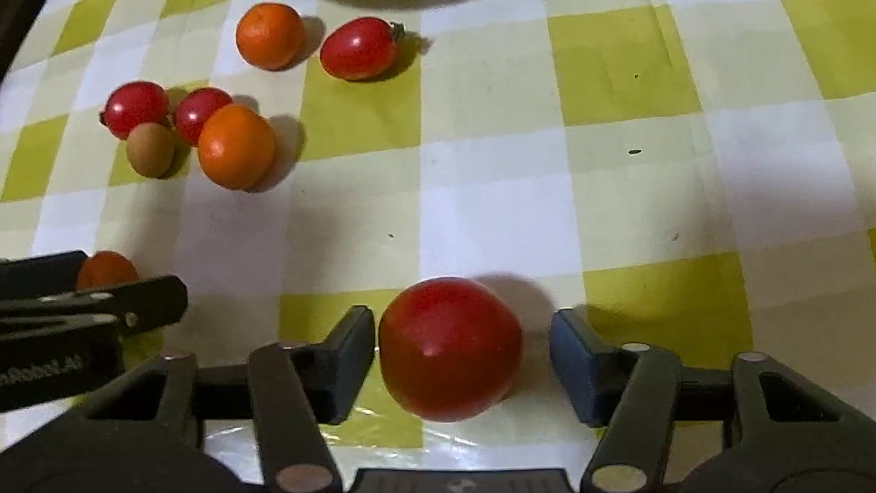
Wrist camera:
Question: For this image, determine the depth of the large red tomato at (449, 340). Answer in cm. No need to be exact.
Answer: 12 centimetres

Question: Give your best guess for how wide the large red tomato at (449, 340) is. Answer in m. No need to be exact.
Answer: 0.04 metres

